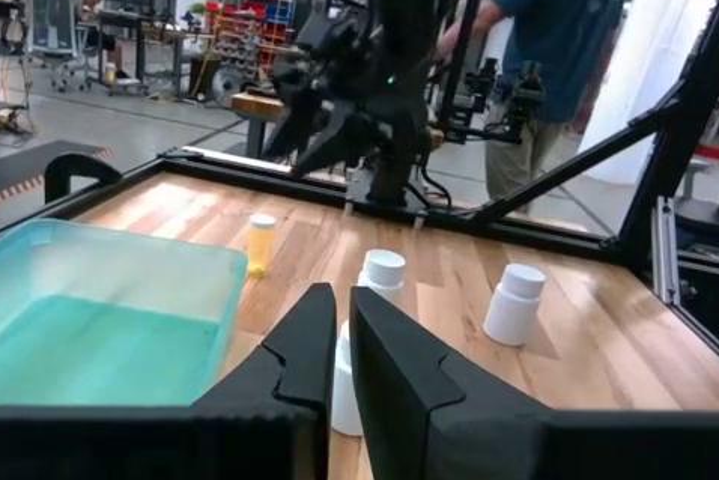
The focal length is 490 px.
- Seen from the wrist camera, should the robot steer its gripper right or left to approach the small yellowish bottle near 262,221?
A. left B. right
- A. left
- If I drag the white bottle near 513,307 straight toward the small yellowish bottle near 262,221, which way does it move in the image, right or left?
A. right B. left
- B. left
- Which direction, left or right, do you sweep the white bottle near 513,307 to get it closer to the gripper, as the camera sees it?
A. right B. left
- B. left
